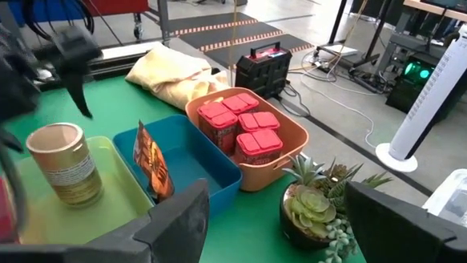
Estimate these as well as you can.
Determine the axial distance between the fingertips and the potted plant at pixel [312, 204]. I need it in cm.
=> 19.1
In the direction the fingers point, how far is the dark packet at pixel [153, 168] ahead of the jaws in cm?
=> 21.7
What's the lateral misalignment of the dark packet at pixel [153, 168] relative to the jaws in cm? Use signs: + is left.
=> 14.3
What move in the plane normal to the approach direction makes the tool tip face the potted plant at pixel [312, 204] head-on in cm? Count left and down as positive.
=> [-6.3, 13.1]
Should the hand be moved left or right to match up with the blue tray at pixel [183, 164]?
=> left
What's the approach distance from the fingertips to the blue tray at pixel [183, 164] in cm?
=> 32.7
